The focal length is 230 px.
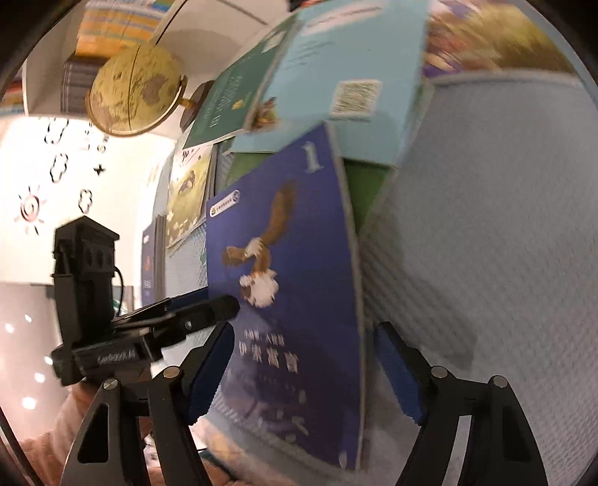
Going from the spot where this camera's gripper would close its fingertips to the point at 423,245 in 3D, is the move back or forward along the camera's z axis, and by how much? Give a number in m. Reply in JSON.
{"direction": "back", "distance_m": 0.027}

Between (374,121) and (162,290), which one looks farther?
(162,290)

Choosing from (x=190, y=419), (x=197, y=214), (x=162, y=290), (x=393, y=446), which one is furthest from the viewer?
(x=162, y=290)

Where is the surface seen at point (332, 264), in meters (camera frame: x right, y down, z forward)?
(0.018, 0.000, 0.128)

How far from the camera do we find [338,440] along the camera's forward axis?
0.409ft

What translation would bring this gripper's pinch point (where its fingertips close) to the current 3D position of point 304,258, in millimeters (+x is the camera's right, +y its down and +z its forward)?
(1, -40, 13)

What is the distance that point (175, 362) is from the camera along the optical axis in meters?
0.347

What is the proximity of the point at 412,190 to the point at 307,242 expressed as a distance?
0.069 meters

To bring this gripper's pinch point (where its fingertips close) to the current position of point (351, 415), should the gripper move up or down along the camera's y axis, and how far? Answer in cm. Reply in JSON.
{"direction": "down", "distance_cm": 5.8}

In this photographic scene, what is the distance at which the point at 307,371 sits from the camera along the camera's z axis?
143 mm

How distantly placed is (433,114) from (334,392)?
173mm

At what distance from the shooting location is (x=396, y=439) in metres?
0.101

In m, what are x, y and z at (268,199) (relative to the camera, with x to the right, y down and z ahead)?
(-0.024, -0.048, 0.164)

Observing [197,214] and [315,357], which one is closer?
[315,357]

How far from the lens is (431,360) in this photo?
97mm

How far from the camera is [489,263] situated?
8.0 centimetres

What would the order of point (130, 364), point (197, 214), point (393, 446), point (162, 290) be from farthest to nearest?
point (162, 290) → point (197, 214) → point (130, 364) → point (393, 446)

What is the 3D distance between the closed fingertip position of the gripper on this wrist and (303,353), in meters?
0.027

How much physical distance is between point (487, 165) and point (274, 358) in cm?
18.3

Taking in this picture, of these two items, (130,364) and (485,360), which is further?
(130,364)

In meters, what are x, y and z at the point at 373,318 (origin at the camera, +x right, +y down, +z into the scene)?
(0.040, 0.030, 0.122)

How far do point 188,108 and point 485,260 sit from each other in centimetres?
57.4

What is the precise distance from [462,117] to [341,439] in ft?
0.686

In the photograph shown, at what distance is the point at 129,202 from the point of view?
874mm

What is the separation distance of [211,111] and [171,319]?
30.3 cm

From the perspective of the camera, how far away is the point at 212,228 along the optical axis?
221mm

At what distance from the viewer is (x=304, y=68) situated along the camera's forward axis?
0.472 feet
